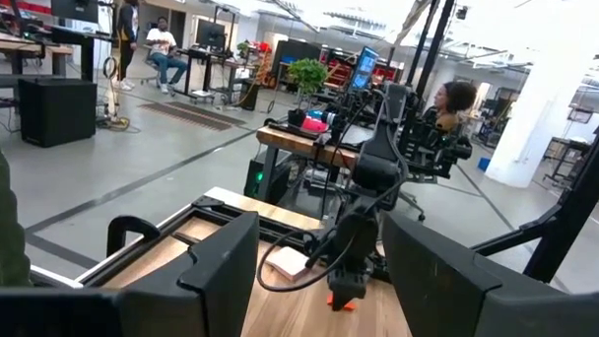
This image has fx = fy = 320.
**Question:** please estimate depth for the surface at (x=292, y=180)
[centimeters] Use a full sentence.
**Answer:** In this image, the depth of the surface at (x=292, y=180) is roughly 280.7 centimeters.

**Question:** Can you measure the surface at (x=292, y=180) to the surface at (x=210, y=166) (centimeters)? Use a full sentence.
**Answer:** distance from the surface at (x=292, y=180) to the surface at (x=210, y=166) is roughly 103.8 centimeters

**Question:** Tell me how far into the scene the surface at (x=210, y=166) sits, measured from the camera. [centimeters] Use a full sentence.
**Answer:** The camera is separated from the surface at (x=210, y=166) by 335.3 centimeters.

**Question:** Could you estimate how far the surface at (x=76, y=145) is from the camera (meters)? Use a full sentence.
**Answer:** The camera sees the surface at (x=76, y=145) at a depth of 3.063 meters.

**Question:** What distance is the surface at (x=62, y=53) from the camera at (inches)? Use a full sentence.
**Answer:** The distance from the camera to the surface at (x=62, y=53) is 127.6 inches.

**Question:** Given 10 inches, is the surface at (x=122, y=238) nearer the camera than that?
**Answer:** Nope.

